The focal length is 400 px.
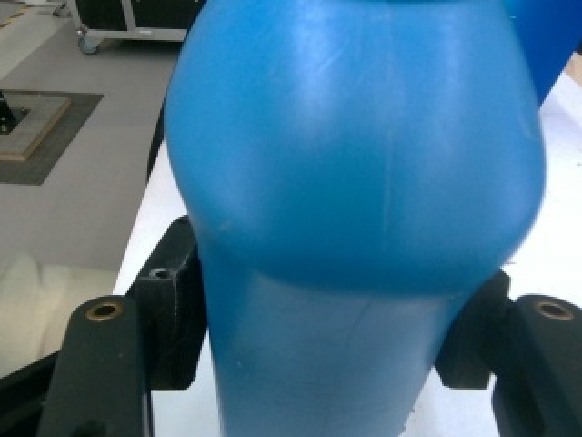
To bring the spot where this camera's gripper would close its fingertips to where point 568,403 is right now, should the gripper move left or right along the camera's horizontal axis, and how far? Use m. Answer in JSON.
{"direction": "right", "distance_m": 0.030}

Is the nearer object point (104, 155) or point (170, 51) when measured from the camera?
point (104, 155)

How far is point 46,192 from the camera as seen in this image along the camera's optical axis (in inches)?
50.50

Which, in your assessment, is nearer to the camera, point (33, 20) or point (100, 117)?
point (100, 117)

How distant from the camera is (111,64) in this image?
1980 mm

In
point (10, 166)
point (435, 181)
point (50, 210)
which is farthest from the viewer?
point (10, 166)

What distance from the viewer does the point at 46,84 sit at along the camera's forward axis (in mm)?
1791

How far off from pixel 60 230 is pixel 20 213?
0.533 feet

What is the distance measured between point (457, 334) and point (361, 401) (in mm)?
22

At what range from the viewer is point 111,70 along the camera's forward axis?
1936mm

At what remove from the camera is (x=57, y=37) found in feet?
7.174

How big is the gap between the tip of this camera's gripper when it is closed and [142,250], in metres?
0.210

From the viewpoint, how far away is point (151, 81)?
6.155 feet

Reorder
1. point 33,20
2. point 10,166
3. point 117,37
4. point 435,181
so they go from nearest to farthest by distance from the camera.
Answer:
point 435,181, point 10,166, point 117,37, point 33,20

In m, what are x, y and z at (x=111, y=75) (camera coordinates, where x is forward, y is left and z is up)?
(1.895, 0.883, 0.705)

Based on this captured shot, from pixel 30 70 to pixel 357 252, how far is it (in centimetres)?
238.0

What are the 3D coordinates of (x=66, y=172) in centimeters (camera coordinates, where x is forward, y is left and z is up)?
(136.4, 80.2, 16.6)

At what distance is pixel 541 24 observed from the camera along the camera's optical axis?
354 mm

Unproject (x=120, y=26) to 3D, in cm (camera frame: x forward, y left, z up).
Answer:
(198.7, 88.0, 99.4)

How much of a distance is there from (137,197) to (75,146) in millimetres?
413

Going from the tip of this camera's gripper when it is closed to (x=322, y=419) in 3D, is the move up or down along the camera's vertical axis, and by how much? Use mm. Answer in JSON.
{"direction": "down", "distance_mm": 34}

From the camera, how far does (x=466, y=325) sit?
0.248 feet

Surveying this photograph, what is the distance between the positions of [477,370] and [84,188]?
1445mm

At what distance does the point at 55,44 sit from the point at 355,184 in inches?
104.11

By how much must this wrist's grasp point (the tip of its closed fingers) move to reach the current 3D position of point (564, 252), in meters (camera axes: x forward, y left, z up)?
(0.202, -0.208, -0.020)

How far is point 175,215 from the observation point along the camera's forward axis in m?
0.316

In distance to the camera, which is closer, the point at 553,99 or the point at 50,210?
the point at 553,99
